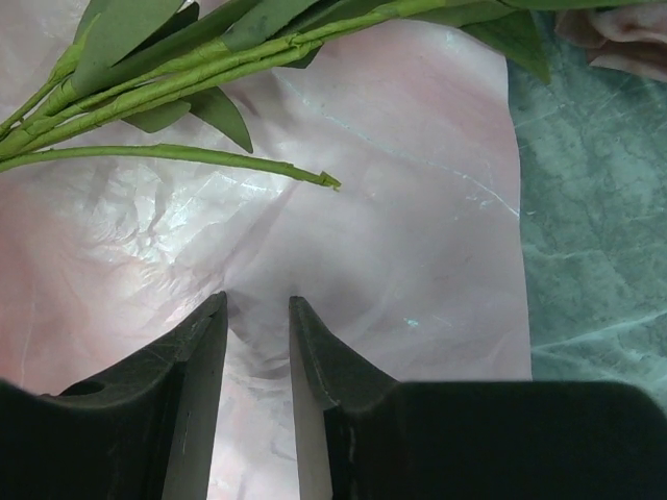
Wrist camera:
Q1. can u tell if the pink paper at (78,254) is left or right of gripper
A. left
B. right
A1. A.

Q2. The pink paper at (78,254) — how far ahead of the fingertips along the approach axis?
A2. 1.1 centimeters

